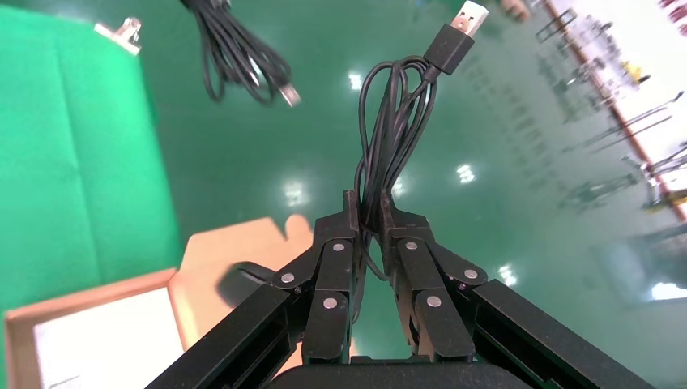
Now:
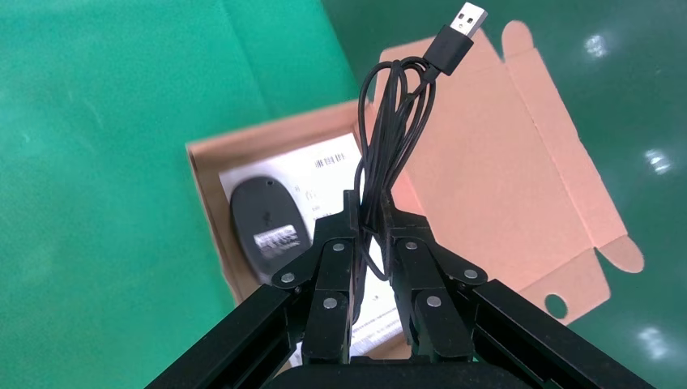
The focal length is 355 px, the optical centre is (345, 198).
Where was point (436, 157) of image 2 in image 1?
[219, 307]
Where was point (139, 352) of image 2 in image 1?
out of view
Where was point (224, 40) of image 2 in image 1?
[69, 200]
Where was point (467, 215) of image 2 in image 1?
hidden
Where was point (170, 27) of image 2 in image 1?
[20, 187]
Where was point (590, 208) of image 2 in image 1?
hidden
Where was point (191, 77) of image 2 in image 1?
[29, 230]
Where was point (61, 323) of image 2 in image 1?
out of view
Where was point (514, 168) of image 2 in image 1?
hidden
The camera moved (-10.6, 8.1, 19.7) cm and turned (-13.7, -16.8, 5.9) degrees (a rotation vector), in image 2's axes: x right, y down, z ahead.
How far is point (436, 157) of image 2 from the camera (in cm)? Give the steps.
Match in image 1: (219, 307)
Lens distortion: small
Without the rotation = (219, 307) rotated by (13.7, 16.8, -5.9) degrees = (338, 221)
Shift in x = 338 - 436 = -98 px
Pixels from centre = 338 - 345 = -7 px
Depth = (focal length · move right - pixels from centre · move ahead) / shift = (355 · (-10.6) - (-7) · 19.7) / (-98) = (-3763 - (-137.9)) / (-98) = -3625.1 / (-98) = 37.0 cm
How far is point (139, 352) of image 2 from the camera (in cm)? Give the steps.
Match in image 1: out of view, so can't triangulate
Depth ≈ 28.8 cm
